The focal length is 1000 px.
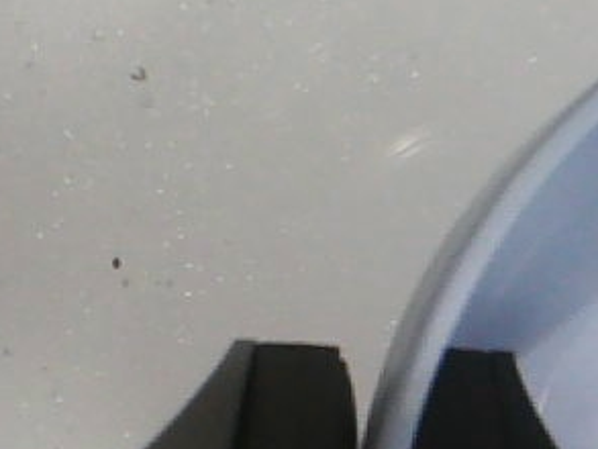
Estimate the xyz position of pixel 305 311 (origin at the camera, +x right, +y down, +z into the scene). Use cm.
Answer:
(0.1, 1.6, 18.6)

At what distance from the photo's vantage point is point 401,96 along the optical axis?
185 millimetres

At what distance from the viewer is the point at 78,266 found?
18.4 cm

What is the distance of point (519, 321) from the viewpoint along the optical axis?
14.7 centimetres

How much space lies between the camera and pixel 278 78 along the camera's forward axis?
0.605ft

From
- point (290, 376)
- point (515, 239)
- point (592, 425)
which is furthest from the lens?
point (592, 425)

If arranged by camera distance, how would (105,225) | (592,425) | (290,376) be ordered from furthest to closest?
1. (105,225)
2. (592,425)
3. (290,376)

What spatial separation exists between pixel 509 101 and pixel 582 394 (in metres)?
0.06

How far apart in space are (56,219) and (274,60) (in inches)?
1.91

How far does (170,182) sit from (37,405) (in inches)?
1.81

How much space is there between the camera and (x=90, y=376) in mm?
185

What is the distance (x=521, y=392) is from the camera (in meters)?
0.11

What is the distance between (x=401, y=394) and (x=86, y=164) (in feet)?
0.31

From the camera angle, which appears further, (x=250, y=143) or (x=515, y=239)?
(x=250, y=143)

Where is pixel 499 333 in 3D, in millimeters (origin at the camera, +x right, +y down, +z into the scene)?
(29, 16, 145)

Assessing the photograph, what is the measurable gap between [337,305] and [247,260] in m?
0.02

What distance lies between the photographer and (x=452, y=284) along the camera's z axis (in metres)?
0.13

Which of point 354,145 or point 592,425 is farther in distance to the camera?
point 354,145

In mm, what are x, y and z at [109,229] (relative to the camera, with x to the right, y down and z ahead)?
(-34, 1, 184)

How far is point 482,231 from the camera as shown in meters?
0.13

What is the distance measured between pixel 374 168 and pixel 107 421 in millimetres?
67

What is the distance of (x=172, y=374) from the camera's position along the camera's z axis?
0.18 metres

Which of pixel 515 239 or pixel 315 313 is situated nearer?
pixel 515 239
